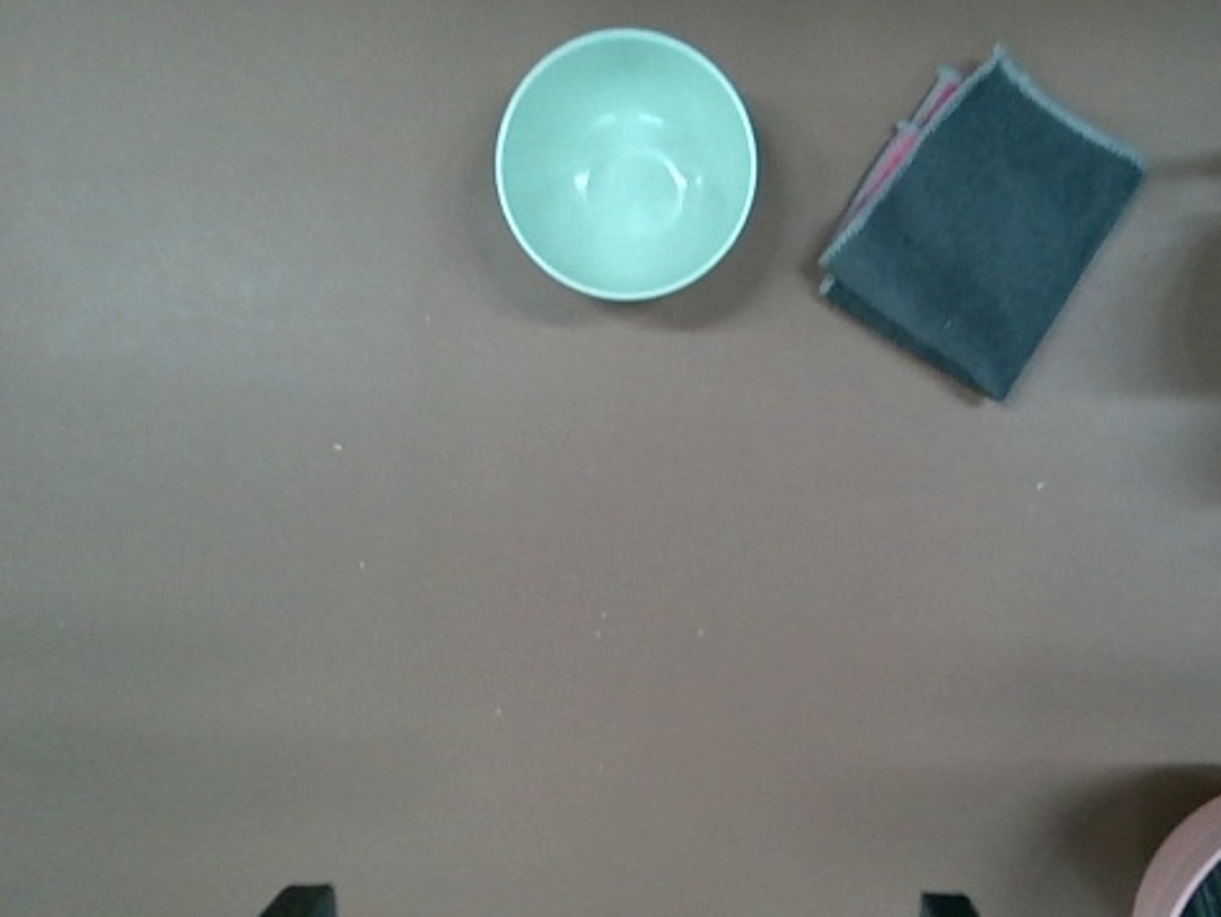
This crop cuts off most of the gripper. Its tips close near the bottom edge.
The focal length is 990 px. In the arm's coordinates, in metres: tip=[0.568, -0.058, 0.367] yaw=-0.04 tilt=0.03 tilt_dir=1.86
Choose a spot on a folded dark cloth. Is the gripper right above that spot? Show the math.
Folded dark cloth: pixel (984, 187)
Spot straight below the gripper: (680, 603)
Gap right in the image ≈ 0.155 m
Gap up in the image ≈ 0.211 m
Image right, in the arm's axes = (cos(yaw), sin(yaw)) = (cos(-0.04), sin(-0.04)) = (0.999, -0.040)
Image up, in the arm's axes = (-sin(yaw), cos(yaw)) = (0.040, 0.999)
Move = gap right × image right + gap up × image up = 0.155 × (0.999, -0.040) + 0.211 × (0.040, 0.999) = (0.163, 0.205) m
Target = tip + move = (0.568, -0.058) + (0.163, 0.205) = (0.731, 0.147) m
Distance to move = √(0.163² + 0.205²) = 0.262 m
Lined up (within 0.02 m)? 0.262 ≥ 0.02, so no
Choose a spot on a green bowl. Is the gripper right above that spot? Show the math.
Green bowl: pixel (629, 164)
Spot straight below the gripper: (680, 603)
Gap right in the image ≈ -0.023 m
Gap up in the image ≈ 0.225 m
Image right, in the arm's axes = (cos(yaw), sin(yaw)) = (cos(-0.04), sin(-0.04)) = (0.999, -0.040)
Image up, in the arm's axes = (-sin(yaw), cos(yaw)) = (0.040, 0.999)
Move = gap right × image right + gap up × image up = -0.023 × (0.999, -0.040) + 0.225 × (0.040, 0.999) = (-0.014, 0.226) m
Target = tip + move = (0.568, -0.058) + (-0.014, 0.226) = (0.554, 0.168) m
Distance to move = √((-0.014)² + 0.226²) = 0.226 m
Lined up (within 0.02 m)? 0.226 ≥ 0.02, so no
